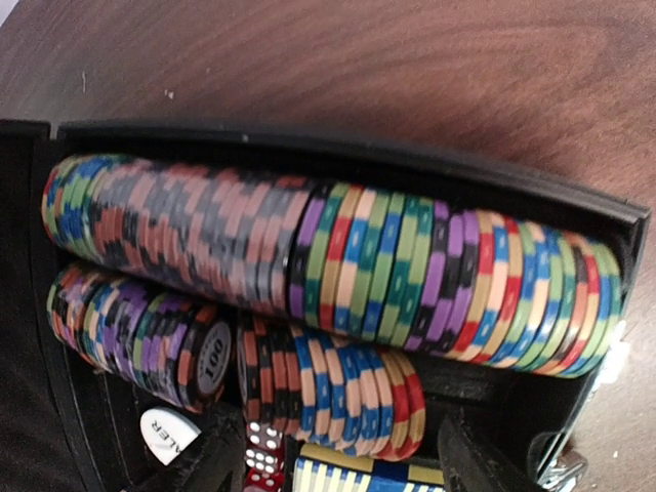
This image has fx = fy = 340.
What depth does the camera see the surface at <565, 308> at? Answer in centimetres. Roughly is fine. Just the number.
6
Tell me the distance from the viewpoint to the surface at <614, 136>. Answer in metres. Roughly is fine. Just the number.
0.09
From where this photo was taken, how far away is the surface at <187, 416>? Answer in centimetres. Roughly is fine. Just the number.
14
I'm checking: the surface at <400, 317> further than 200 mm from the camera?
No.
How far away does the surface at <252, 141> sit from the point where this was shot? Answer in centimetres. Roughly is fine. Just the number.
9
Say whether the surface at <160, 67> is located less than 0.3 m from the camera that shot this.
Yes.
